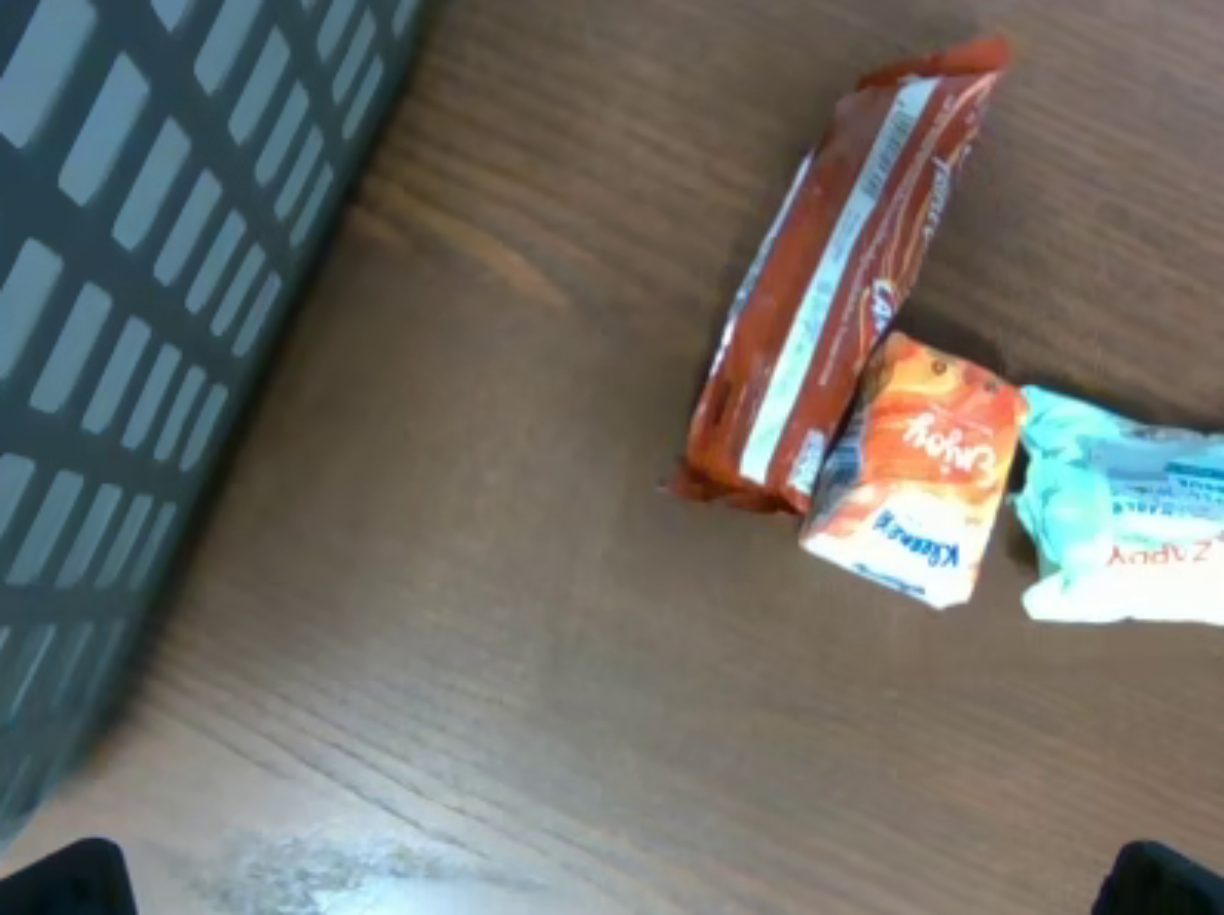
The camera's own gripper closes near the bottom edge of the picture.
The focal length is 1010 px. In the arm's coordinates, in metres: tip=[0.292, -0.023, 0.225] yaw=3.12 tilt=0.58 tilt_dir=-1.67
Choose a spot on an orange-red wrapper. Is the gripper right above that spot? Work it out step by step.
Orange-red wrapper: pixel (830, 278)
Spot straight below the gripper: (569, 734)
Offset right in the image ~ 0.079 m
Offset up in the image ~ 0.142 m
Image right, in the arm's axes = (cos(yaw), sin(yaw)) = (cos(3.12), sin(3.12)) = (-1.000, 0.022)
Image up, in the arm's axes = (-sin(yaw), cos(yaw)) = (-0.022, -1.000)
Move = offset right * image right + offset up * image up = 0.079 * (-1.000, 0.022) + 0.142 * (-0.022, -1.000) = (-0.082, -0.140) m
Goal = tip + move = (0.292, -0.023) + (-0.082, -0.140) = (0.210, -0.163) m
Length of the move = sqrt((-0.082)**2 + (-0.140)**2) = 0.162 m
Lined up (within 0.02 m)? 0.162 >= 0.02, so no
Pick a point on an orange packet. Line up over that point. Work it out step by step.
Orange packet: pixel (920, 463)
Spot straight below the gripper: (569, 734)
Offset right in the image ~ 0.105 m
Offset up in the image ~ 0.083 m
Image right, in the arm's axes = (cos(yaw), sin(yaw)) = (cos(3.12), sin(3.12)) = (-1.000, 0.022)
Image up, in the arm's axes = (-sin(yaw), cos(yaw)) = (-0.022, -1.000)
Move = offset right * image right + offset up * image up = 0.105 * (-1.000, 0.022) + 0.083 * (-0.022, -1.000) = (-0.107, -0.081) m
Goal = tip + move = (0.292, -0.023) + (-0.107, -0.081) = (0.185, -0.104) m
Length of the move = sqrt((-0.107)**2 + (-0.081)**2) = 0.134 m
Already lined up (within 0.02 m)? 0.134 >= 0.02, so no
